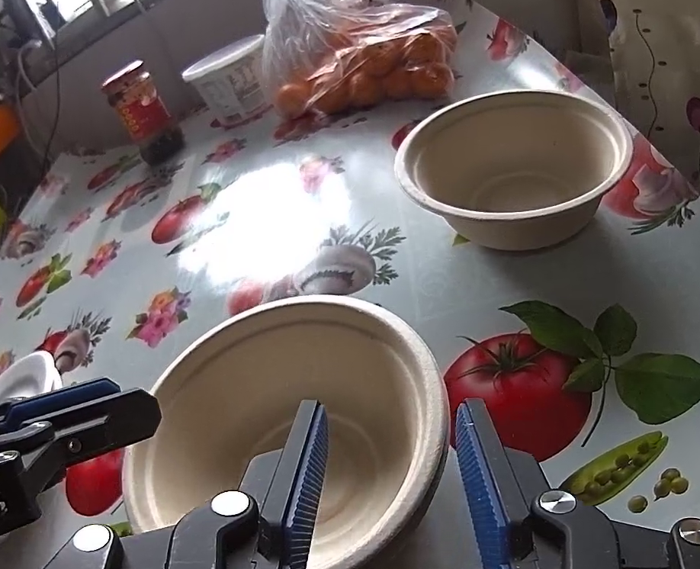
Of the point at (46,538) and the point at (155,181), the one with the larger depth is the point at (155,181).
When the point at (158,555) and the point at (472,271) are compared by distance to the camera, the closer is the point at (158,555).
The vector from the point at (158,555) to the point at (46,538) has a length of 25.3 centimeters.
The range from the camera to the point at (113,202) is 55.2 centimeters.
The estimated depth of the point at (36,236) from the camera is 59.5 centimeters.
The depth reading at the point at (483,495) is 8.4 centimeters.
